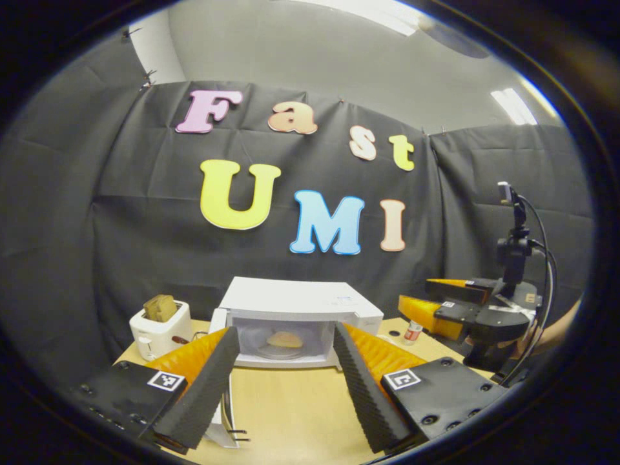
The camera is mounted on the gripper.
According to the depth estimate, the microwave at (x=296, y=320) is 19 inches from the camera.
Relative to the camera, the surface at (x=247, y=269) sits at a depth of 33 inches.
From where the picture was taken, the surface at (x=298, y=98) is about 35 inches away.
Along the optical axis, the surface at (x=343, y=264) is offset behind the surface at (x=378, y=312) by 19 inches.
